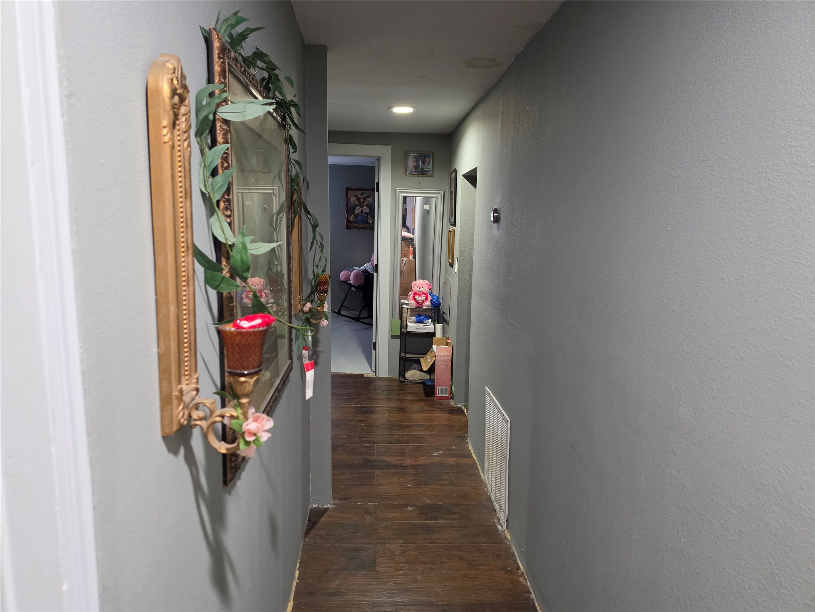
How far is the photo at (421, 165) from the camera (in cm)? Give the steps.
Endpoints: (405, 164), (433, 164)
True span ~ 26.0 cm
Apparent span = 433 - 405 = 28 px
Focal length ~ 540 px
Depth = focal length * true span / apparent span = 540 * 26.0 / 28 = 501.4 cm
